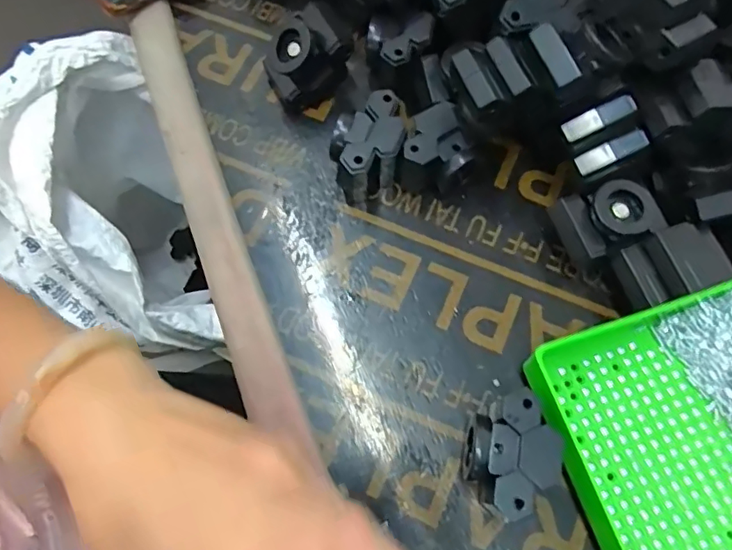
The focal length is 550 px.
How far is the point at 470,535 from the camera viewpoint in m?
0.274

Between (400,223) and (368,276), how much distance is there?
0.040 metres

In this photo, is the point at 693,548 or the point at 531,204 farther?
the point at 531,204

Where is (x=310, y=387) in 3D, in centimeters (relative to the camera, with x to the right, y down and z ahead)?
(-3.1, 6.3, 30.2)

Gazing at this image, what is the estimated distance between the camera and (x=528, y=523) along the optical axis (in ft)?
0.903

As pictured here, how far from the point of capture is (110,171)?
636mm

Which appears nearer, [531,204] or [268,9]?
[531,204]

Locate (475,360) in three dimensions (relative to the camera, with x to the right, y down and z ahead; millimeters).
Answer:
(62, 48, 305)

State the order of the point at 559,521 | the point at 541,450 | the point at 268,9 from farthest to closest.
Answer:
the point at 268,9
the point at 559,521
the point at 541,450

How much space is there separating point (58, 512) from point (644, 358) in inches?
12.02

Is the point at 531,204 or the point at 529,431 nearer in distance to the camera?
the point at 529,431

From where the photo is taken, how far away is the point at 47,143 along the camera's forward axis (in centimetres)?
43.7

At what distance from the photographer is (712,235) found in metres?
0.307

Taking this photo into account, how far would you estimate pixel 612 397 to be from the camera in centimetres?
28.5

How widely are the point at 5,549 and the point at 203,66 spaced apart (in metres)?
0.301

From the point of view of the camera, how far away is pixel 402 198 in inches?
13.43

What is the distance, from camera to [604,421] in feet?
0.922

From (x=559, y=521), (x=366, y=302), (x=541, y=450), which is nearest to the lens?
(x=541, y=450)

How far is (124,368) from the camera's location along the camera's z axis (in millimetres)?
235

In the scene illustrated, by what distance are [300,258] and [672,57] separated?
222 millimetres

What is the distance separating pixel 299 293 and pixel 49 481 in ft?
0.510

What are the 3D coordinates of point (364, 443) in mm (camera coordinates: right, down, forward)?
(-1, 90, 290)

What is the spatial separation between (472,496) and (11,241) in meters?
0.459
